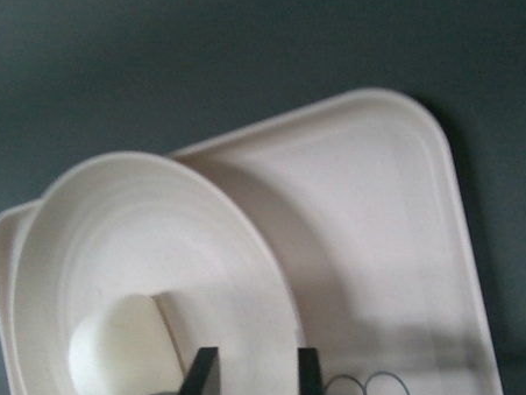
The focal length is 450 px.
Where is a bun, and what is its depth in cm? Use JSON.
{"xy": [116, 353], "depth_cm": 21.5}
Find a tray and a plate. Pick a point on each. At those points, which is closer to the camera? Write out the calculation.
Tray: at (379, 209), depth: about 19.6 cm
Plate: at (144, 233), depth: about 25.3 cm
Comparison: 19.6 < 25.3
Closer: tray
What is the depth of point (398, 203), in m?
0.19
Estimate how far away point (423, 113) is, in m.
0.18
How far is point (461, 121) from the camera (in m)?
0.18
